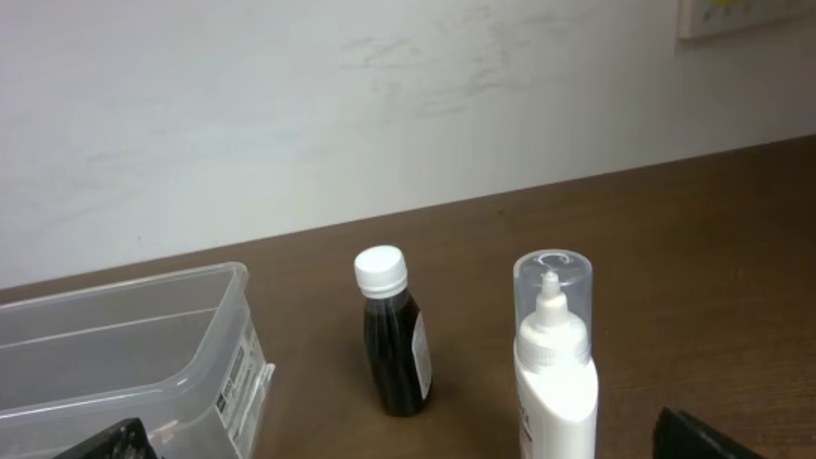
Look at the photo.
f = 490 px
When the bottle near x=557, y=380 is dragged toward the photo's centre, which side of it leads, left or right?
left
If this photo were rotated 180 degrees, would the container near x=32, y=371 end up right of centre?
yes
